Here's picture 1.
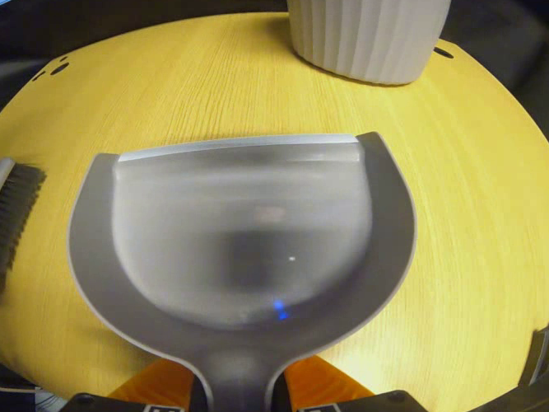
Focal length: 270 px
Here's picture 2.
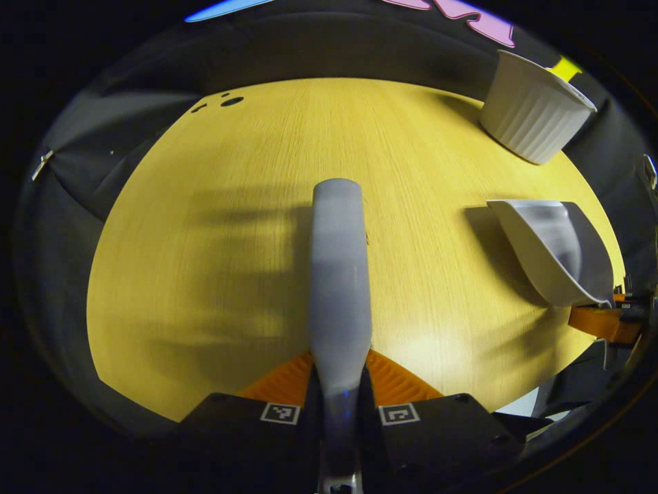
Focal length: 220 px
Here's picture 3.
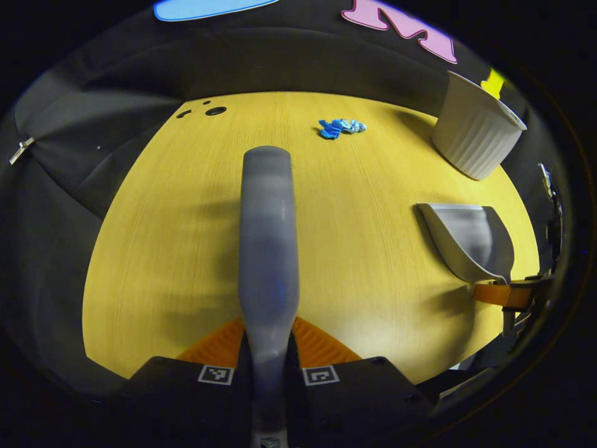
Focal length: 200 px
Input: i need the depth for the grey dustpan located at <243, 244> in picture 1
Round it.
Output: 16 cm
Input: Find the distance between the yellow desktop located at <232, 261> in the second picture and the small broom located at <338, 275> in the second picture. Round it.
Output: 12 cm
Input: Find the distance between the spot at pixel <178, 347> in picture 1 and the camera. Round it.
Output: 10 cm
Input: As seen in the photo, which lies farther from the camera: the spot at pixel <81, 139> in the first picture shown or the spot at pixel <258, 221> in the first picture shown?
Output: The spot at pixel <81, 139> in the first picture shown
